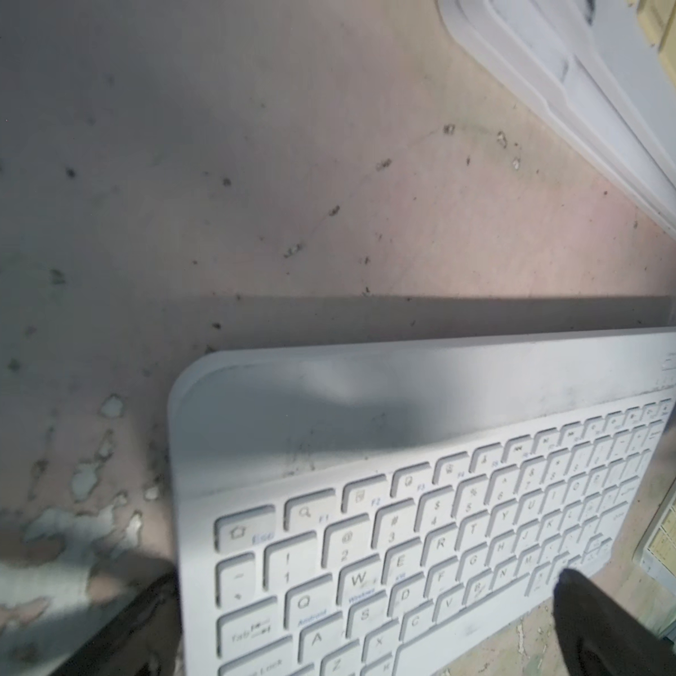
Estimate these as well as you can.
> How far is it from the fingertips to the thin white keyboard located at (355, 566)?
Something like 3 cm.
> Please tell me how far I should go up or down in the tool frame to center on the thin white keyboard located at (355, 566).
Move 2 cm down.
